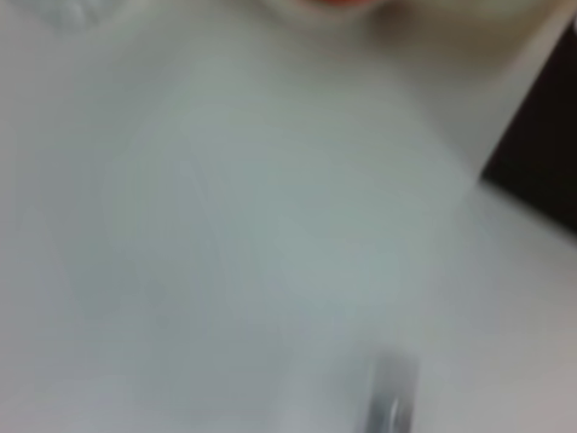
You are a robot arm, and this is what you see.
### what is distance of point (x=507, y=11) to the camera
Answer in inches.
approximately 11.0in

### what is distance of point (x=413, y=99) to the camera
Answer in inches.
approximately 12.3in

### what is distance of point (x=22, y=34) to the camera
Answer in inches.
approximately 13.0in

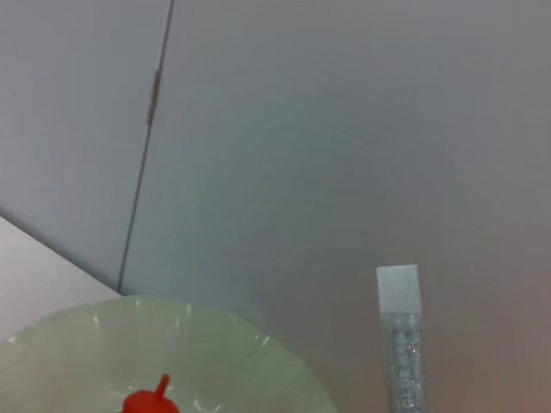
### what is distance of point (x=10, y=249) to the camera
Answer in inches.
approximately 20.3in

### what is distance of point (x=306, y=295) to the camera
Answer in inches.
approximately 15.9in

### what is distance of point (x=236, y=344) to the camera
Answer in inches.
approximately 15.6in

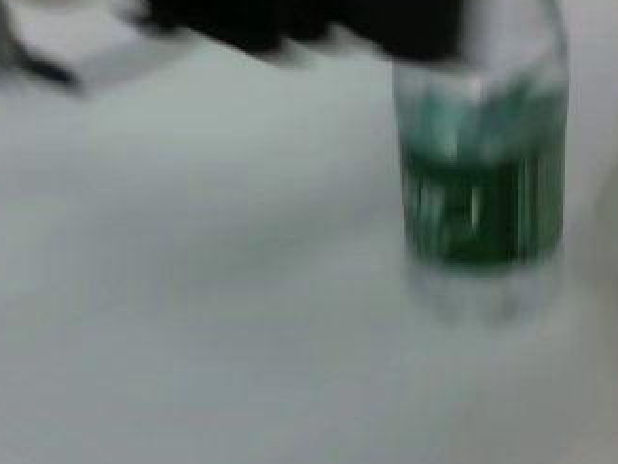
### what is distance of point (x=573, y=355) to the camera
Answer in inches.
approximately 16.7in

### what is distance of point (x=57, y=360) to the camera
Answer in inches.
approximately 17.8in

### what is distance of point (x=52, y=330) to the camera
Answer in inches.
approximately 18.4in

